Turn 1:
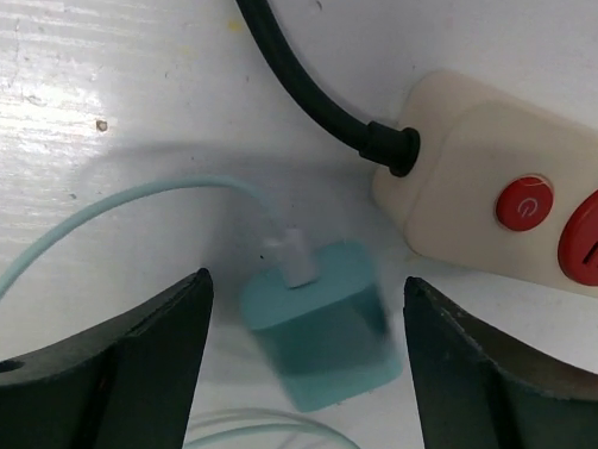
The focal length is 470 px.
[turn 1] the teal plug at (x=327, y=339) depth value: 14.0 centimeters
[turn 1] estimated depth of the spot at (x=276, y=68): 11.8 centimeters
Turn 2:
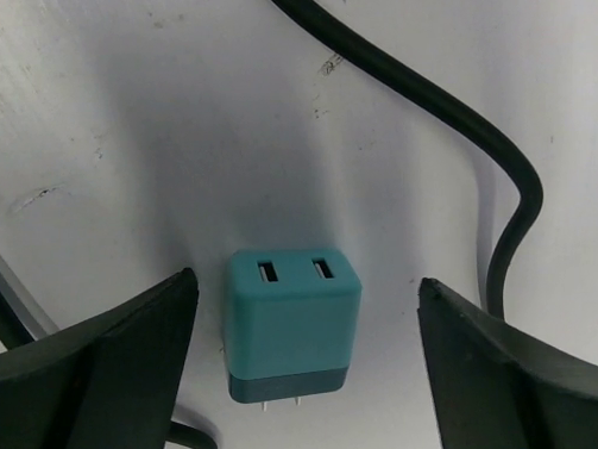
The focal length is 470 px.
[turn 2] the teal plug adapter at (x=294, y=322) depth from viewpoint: 13.9 centimeters
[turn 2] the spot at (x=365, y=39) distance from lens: 12.4 centimeters
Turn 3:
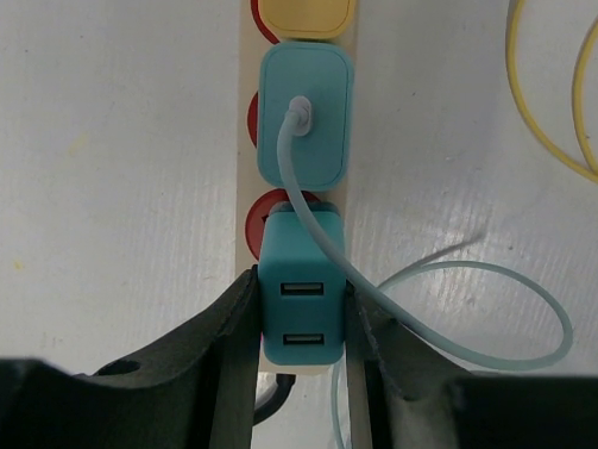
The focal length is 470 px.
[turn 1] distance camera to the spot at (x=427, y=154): 11.7 centimeters
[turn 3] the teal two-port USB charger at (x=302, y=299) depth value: 14.0 centimeters
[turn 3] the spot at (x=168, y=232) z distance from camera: 23.2 centimeters
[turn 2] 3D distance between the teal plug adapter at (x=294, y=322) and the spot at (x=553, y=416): 8.8 centimeters
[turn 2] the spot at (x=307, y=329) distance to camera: 14.1 centimeters
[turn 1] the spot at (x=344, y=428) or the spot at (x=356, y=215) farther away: The spot at (x=344, y=428)
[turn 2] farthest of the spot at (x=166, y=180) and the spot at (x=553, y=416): The spot at (x=166, y=180)
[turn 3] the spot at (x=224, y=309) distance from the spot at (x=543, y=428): 8.6 centimeters
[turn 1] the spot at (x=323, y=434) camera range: 20.0 centimeters
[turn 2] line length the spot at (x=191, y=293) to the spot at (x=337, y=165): 6.0 centimeters
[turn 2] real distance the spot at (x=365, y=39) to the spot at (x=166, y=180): 6.8 centimeters
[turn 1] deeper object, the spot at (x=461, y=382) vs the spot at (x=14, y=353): The spot at (x=14, y=353)
